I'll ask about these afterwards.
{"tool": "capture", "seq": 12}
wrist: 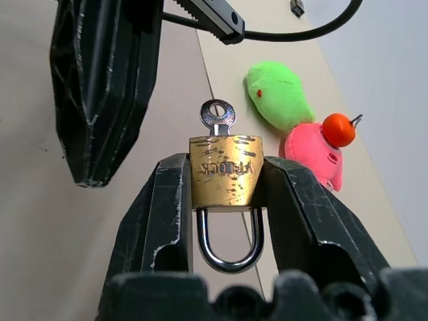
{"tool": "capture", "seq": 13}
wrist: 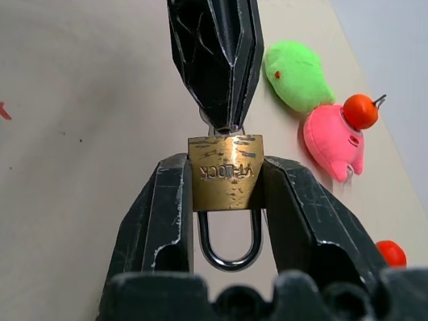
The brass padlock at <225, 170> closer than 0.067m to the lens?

No.

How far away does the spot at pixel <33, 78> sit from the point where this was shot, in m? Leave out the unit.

0.211

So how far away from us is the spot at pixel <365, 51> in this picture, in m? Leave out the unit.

0.616

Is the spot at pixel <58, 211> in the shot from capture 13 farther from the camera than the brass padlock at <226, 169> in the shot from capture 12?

Yes.

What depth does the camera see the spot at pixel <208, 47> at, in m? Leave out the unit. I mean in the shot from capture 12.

0.402

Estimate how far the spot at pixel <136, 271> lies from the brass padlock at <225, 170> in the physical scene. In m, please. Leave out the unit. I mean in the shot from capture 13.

0.046

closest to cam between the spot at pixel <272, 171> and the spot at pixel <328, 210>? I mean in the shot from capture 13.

spot at pixel <328, 210>

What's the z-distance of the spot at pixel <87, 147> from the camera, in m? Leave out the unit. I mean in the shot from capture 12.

0.088

